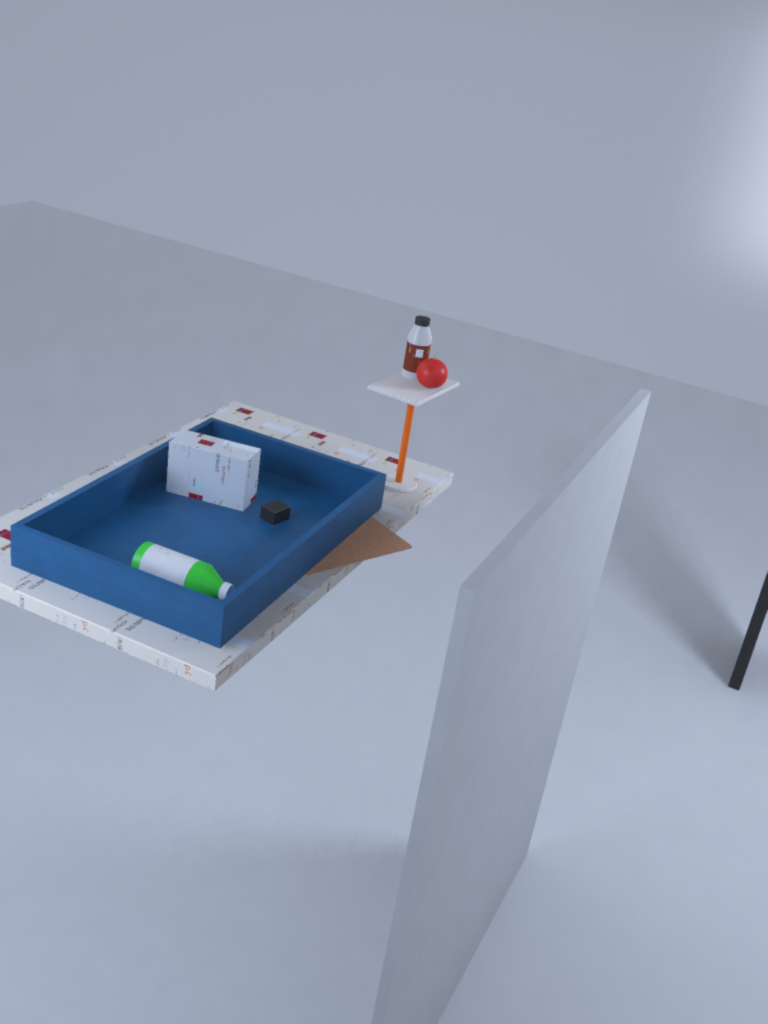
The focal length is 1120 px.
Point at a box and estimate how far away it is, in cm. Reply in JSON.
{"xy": [213, 470], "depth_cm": 208.7}
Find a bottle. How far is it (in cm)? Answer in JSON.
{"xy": [417, 346], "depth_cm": 220.2}
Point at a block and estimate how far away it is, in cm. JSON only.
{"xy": [275, 512], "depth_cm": 206.3}
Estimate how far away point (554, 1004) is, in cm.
233.7
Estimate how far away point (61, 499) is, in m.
1.90
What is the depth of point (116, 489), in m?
2.03
